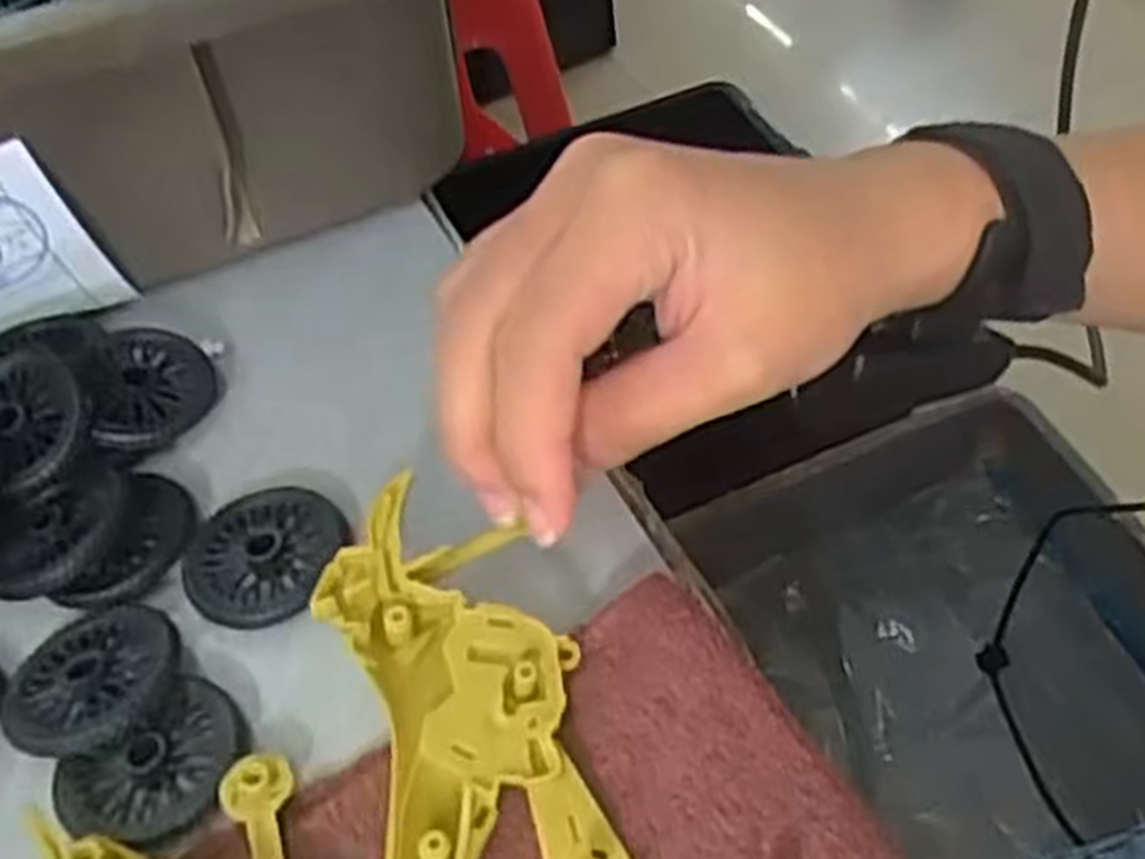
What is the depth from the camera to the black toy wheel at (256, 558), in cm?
29.4
